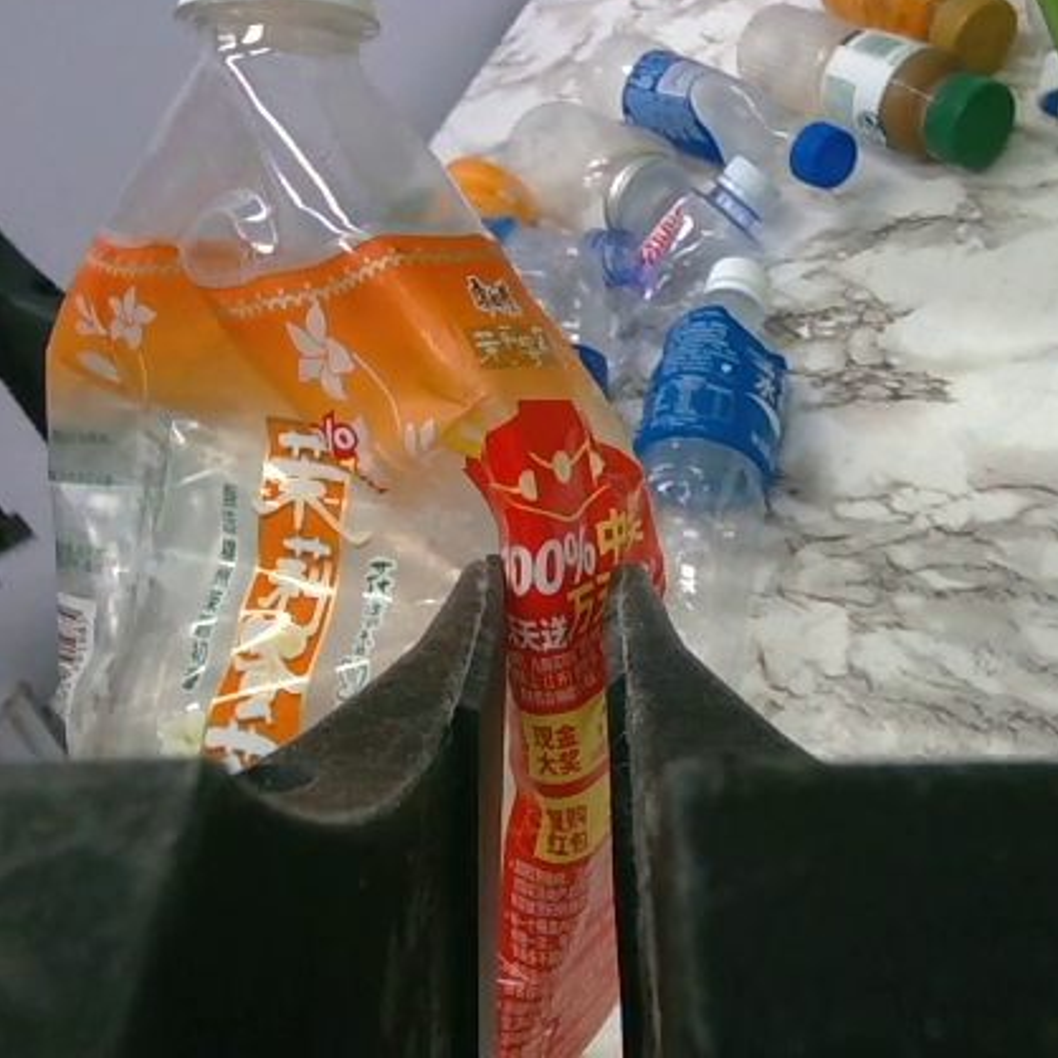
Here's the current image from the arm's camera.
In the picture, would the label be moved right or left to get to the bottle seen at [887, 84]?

Right.

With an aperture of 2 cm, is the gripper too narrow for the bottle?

Yes.

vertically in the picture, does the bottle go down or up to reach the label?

Down.

